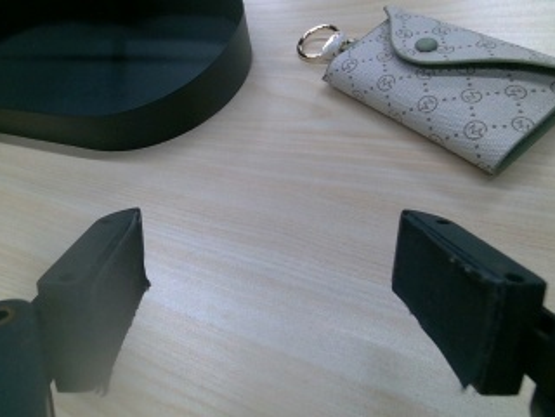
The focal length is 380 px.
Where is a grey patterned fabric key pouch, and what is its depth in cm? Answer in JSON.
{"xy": [474, 91], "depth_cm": 17.0}
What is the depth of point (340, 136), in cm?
20.2
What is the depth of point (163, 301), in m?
0.17
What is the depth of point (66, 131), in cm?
23.5
